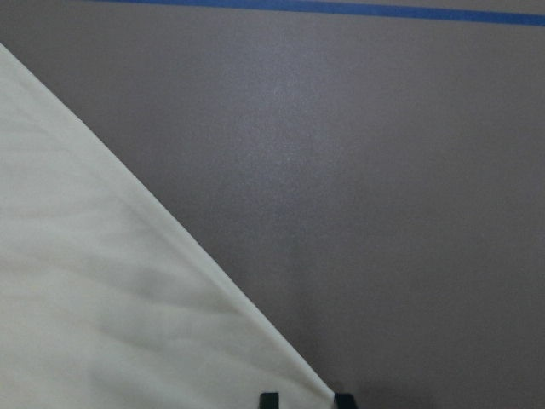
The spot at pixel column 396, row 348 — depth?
Approximately 17.1 centimetres.
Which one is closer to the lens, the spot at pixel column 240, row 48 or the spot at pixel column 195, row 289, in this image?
The spot at pixel column 195, row 289, I think.
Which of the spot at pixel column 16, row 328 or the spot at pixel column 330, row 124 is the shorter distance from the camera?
The closer one is the spot at pixel column 16, row 328.
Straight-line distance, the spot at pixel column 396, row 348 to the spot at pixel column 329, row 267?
Estimated: 4.5 centimetres.
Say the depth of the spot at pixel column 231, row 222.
19.0 centimetres from the camera.
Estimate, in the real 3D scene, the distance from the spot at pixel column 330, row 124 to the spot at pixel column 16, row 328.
I'd say 17.6 centimetres.
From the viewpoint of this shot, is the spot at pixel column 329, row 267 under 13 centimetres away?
no
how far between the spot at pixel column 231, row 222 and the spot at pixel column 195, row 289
Estimated: 3.6 centimetres.
